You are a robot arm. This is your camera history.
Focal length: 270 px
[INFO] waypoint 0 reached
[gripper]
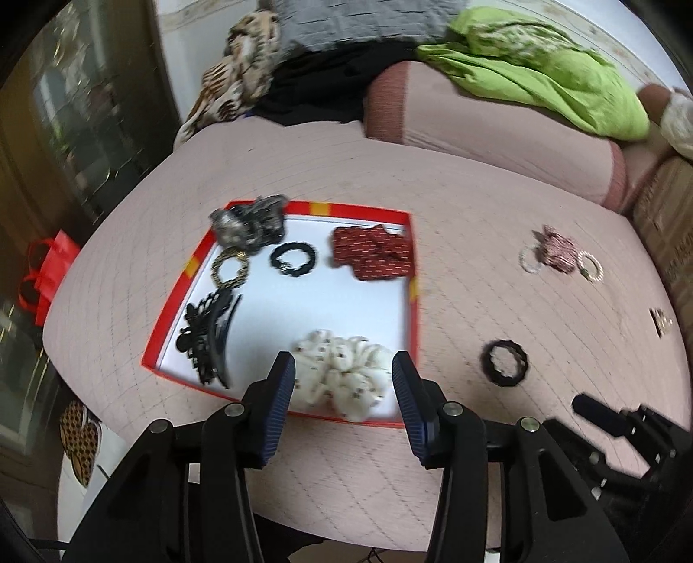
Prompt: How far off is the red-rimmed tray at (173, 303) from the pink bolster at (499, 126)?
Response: About 72.5 centimeters

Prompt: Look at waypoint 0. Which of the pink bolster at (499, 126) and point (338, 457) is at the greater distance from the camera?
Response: The pink bolster at (499, 126)

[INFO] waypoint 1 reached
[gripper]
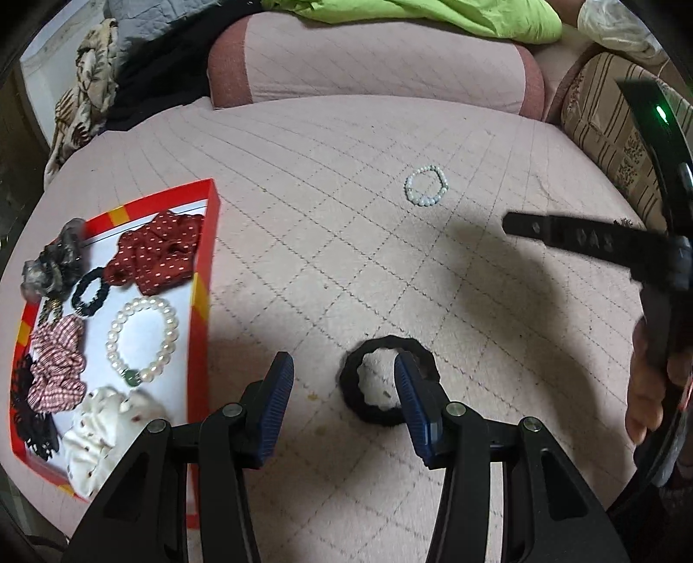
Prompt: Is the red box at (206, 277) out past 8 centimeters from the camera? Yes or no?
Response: Yes

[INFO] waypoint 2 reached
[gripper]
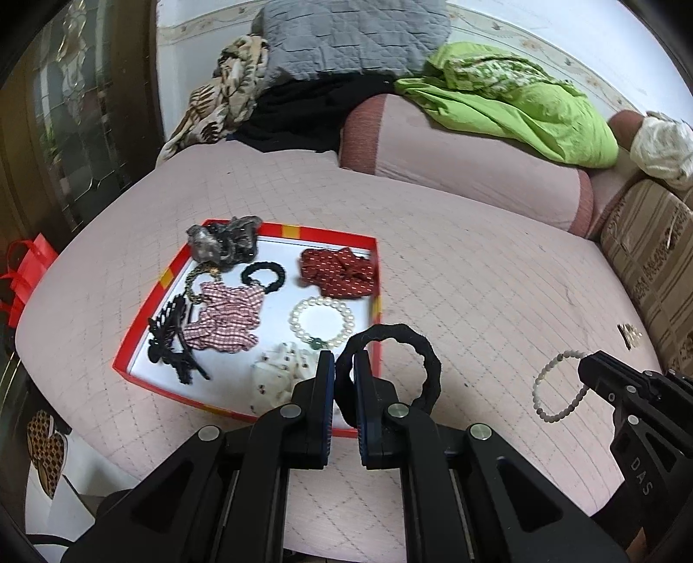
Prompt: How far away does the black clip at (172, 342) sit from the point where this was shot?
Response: About 23.3 centimeters

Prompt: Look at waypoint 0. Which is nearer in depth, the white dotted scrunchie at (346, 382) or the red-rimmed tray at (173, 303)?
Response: The white dotted scrunchie

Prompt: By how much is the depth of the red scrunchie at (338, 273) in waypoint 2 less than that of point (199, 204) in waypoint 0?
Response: 9.1 centimeters

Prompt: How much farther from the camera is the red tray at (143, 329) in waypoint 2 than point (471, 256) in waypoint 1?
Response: 3.4 centimeters

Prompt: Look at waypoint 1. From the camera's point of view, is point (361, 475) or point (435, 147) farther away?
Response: Point (435, 147)

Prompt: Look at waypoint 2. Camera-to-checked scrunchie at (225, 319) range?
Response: About 24.7 centimeters

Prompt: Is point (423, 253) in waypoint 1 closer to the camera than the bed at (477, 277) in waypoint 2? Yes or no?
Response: Yes

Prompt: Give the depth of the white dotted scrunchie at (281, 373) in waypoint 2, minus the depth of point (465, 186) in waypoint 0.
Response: -23.4 centimeters

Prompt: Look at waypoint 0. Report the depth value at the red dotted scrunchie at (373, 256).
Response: About 29.4 centimeters

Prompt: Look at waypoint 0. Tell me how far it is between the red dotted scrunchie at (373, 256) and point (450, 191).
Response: About 24.5 centimeters

